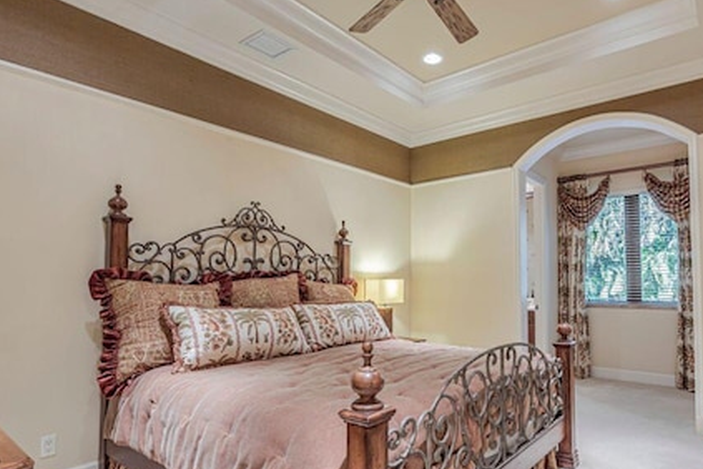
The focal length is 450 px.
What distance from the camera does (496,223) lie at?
4655mm

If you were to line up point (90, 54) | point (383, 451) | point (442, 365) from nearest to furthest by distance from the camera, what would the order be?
point (383, 451)
point (442, 365)
point (90, 54)

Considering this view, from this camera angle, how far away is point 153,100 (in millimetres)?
3478

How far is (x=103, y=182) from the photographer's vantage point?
125 inches

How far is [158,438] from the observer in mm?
2299

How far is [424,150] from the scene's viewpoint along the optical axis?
18.0 ft

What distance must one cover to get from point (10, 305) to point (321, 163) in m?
2.60

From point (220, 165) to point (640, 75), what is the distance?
11.8ft

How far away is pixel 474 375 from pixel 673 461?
188 centimetres

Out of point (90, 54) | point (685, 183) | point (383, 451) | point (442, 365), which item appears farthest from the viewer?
point (685, 183)

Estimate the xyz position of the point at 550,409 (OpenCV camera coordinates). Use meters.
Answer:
(1.29, 1.13, 2.69)

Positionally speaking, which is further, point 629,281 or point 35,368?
point 629,281

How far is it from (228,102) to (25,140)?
1399 millimetres

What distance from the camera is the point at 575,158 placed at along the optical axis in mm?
5745

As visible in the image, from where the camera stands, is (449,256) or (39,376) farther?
(449,256)

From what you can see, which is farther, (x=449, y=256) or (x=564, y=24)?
(x=449, y=256)

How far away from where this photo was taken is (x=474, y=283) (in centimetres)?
480

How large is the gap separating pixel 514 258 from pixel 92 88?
146 inches

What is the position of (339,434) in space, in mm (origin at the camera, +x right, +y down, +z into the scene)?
(-32, 702, 1563)

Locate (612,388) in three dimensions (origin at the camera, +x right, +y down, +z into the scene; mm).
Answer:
(3055, 1801, 4778)

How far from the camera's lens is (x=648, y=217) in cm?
514

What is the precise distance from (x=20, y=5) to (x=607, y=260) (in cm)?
597

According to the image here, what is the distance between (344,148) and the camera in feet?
15.8
